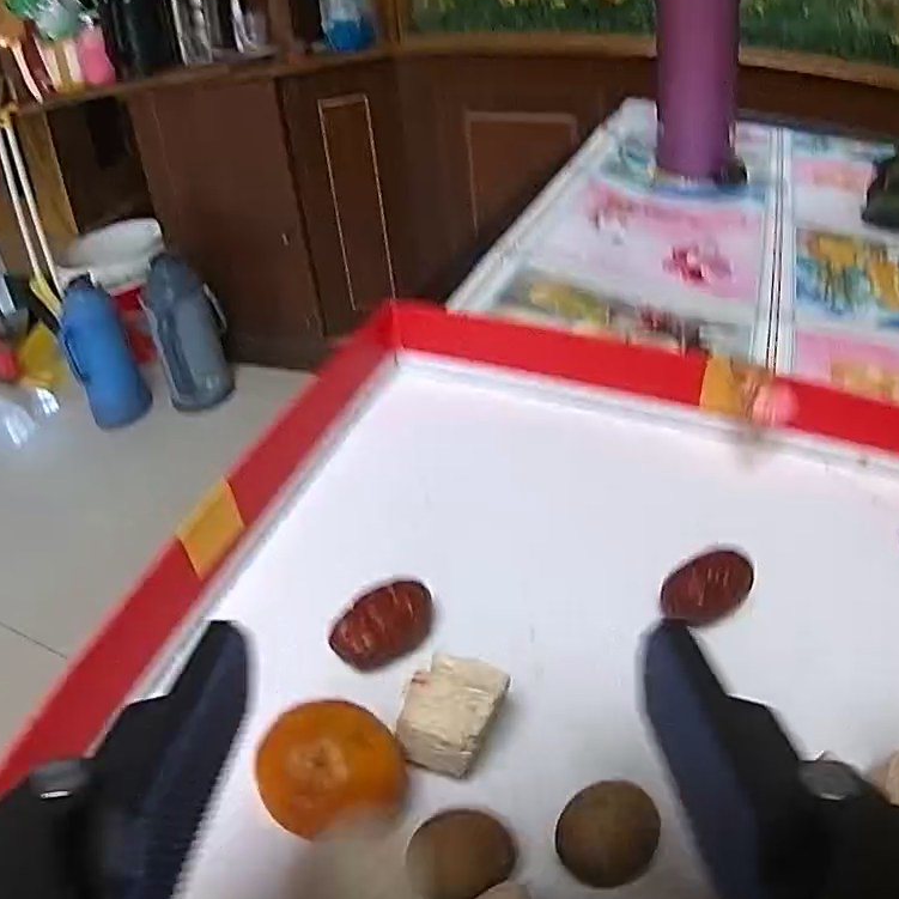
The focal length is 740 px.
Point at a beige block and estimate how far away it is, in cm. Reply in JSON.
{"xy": [451, 714], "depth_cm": 15.7}
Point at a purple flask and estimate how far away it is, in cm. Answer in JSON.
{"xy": [697, 31], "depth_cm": 44.3}
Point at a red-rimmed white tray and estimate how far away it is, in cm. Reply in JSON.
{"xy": [547, 360], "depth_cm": 27.9}
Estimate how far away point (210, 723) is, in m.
0.095
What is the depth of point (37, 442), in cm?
162.1
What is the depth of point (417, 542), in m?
0.228
